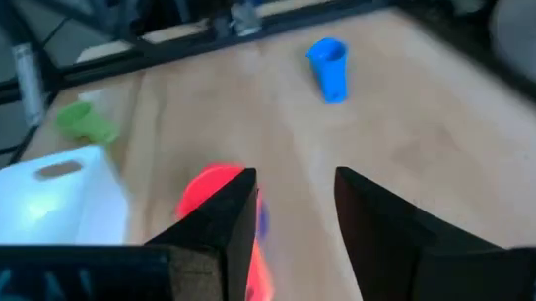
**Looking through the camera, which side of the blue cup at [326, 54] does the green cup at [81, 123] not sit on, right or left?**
Right.

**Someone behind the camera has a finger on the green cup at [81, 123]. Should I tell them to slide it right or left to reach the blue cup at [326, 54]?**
Right.

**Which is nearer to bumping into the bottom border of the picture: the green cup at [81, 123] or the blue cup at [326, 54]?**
The green cup.

